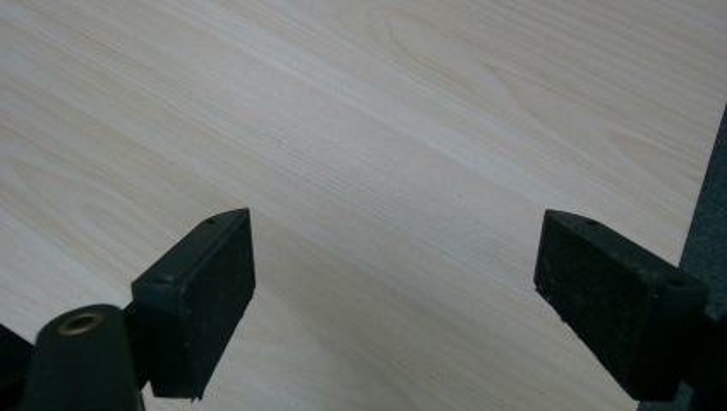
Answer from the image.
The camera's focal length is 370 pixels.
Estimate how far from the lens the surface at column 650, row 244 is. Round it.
In this image, the depth of the surface at column 650, row 244 is roughly 21 cm.
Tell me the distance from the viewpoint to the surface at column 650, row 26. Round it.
The camera sees the surface at column 650, row 26 at a depth of 25 cm.
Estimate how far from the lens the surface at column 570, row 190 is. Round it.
From the viewpoint of this photo, the surface at column 570, row 190 is 21 cm away.
